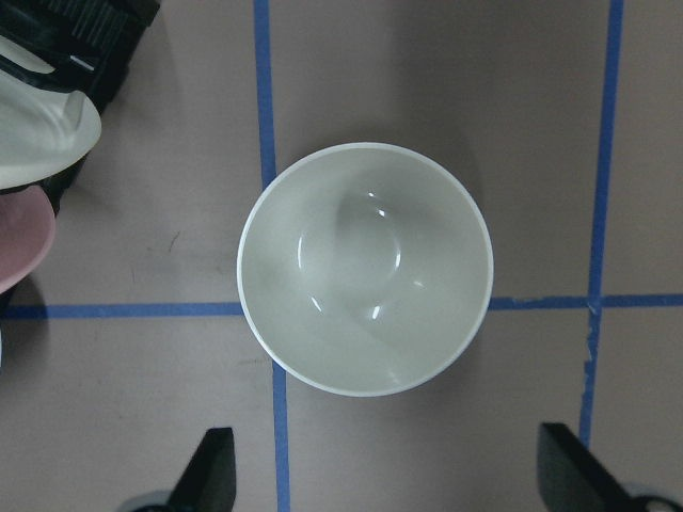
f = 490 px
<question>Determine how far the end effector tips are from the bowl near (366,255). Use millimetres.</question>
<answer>210 millimeters.</answer>
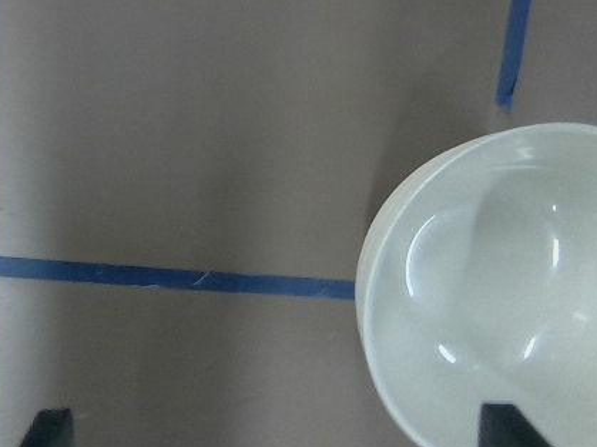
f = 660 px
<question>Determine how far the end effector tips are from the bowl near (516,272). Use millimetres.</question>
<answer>238 millimeters.</answer>
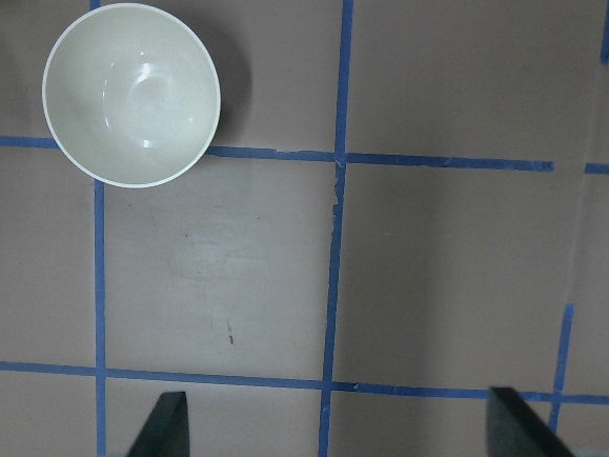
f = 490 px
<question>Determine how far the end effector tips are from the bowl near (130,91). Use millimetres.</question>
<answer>400 millimeters.</answer>
